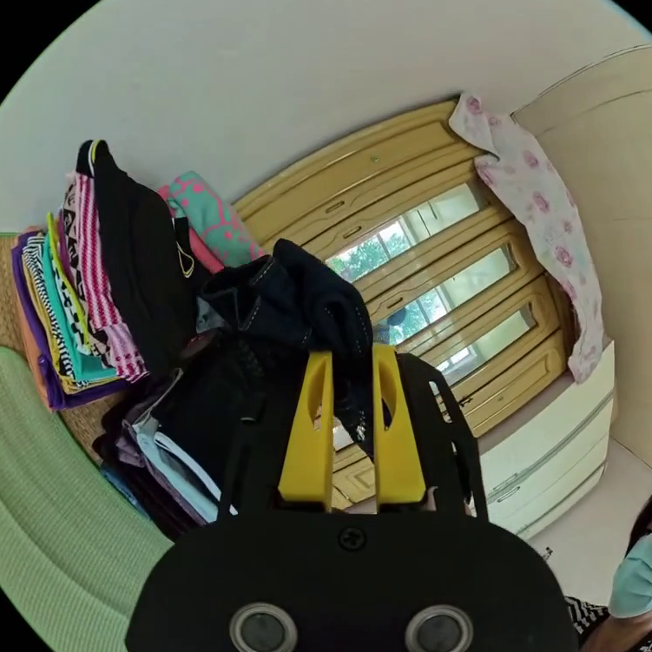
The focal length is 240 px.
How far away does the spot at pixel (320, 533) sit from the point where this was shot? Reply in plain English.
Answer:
From where the picture was taken, the spot at pixel (320, 533) is about 0.043m away.
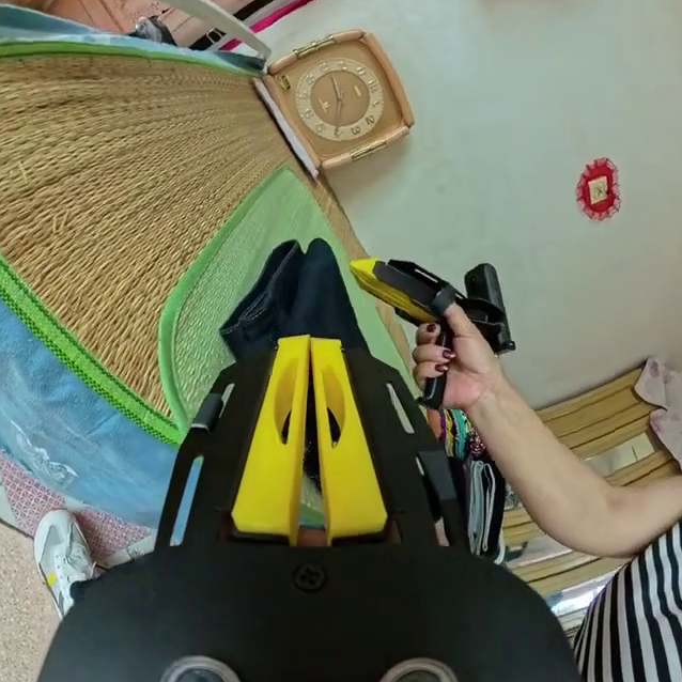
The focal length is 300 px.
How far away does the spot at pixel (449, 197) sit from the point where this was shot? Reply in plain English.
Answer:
From where the picture was taken, the spot at pixel (449, 197) is about 1.184m away.
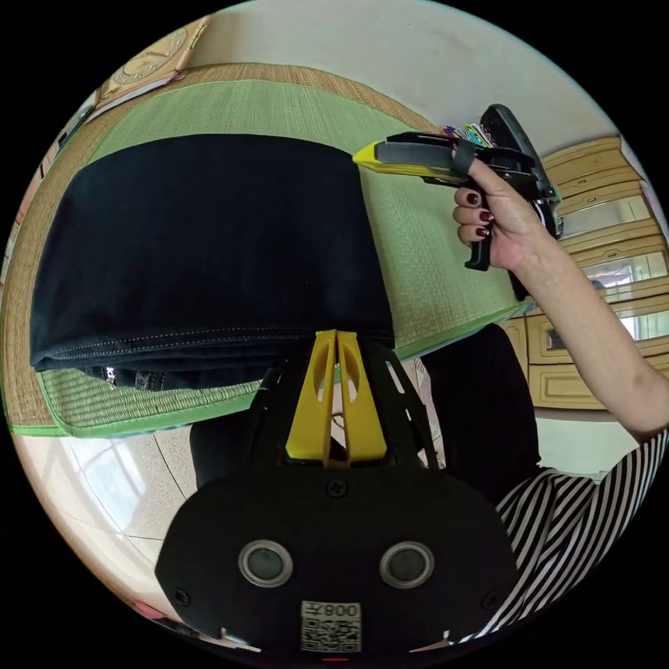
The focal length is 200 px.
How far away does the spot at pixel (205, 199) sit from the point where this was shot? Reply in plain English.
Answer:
From where the picture was taken, the spot at pixel (205, 199) is about 0.156m away.
